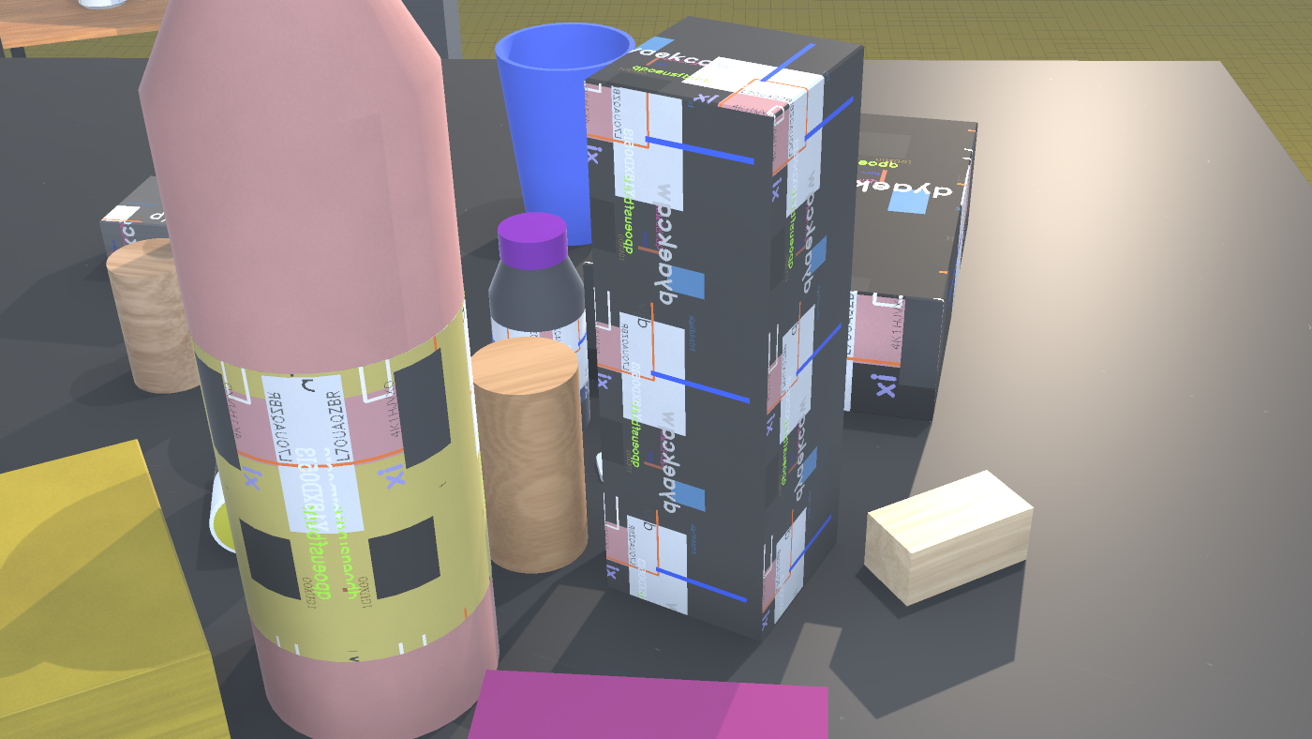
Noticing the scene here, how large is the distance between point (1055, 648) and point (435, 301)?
0.895 feet

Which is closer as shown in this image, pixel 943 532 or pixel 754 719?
pixel 754 719

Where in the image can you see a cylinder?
(153, 316)

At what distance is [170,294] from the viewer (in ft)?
2.317

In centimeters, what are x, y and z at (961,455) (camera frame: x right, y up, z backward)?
(13.7, -3.8, -67.4)

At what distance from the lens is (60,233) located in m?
0.881

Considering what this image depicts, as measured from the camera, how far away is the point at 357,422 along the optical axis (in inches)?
18.14

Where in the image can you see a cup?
(555, 113)

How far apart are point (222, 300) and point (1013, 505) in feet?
1.052

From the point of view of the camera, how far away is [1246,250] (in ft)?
2.739

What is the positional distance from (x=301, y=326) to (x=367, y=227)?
0.120 feet

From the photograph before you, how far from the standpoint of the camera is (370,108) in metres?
0.417

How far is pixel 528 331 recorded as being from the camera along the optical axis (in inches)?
25.88

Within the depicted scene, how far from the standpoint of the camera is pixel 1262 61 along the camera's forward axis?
3530 millimetres

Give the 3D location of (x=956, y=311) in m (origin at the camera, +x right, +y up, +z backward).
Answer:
(0.157, 0.030, -0.784)

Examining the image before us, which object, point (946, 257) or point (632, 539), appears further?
point (946, 257)

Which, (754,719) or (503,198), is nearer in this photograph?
(754,719)

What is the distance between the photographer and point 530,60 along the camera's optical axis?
33.56 inches

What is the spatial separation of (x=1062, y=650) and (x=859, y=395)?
173 mm
